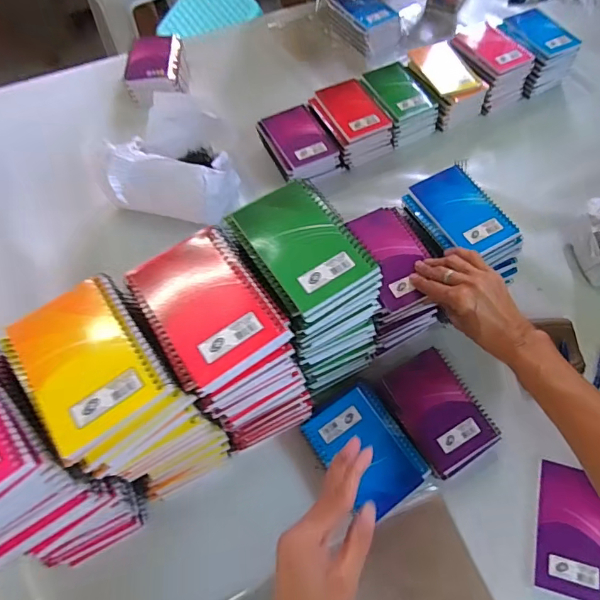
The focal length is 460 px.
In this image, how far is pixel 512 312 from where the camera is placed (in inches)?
17.21

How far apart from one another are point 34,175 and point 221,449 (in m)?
0.624

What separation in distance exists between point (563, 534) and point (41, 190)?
0.925 metres

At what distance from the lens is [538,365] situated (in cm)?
41.1

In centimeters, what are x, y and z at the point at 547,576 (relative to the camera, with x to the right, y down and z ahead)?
(26.5, 29.3, 47.3)

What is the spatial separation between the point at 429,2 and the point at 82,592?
1216mm

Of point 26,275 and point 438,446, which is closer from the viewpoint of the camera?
point 438,446

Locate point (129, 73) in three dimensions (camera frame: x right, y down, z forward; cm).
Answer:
(-30.5, -41.6, 86.1)

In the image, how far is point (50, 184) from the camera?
2.790 feet

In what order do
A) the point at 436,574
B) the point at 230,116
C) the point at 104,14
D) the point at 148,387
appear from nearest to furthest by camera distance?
the point at 148,387 < the point at 436,574 < the point at 230,116 < the point at 104,14

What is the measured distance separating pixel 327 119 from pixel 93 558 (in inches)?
26.56

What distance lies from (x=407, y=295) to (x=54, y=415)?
0.346 metres

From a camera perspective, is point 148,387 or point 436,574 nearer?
point 148,387

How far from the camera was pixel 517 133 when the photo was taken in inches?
31.23

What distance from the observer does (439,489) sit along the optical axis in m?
0.525

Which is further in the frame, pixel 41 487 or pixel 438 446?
pixel 438 446

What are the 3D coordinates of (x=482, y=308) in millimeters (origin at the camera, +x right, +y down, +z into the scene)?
(181, 8, 432)

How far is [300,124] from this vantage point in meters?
0.756

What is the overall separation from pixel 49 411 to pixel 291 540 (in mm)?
200

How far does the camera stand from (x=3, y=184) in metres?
0.838

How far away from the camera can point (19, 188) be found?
2.722 ft

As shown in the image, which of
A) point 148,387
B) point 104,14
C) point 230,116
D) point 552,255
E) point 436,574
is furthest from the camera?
point 104,14

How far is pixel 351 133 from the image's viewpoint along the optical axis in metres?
0.737
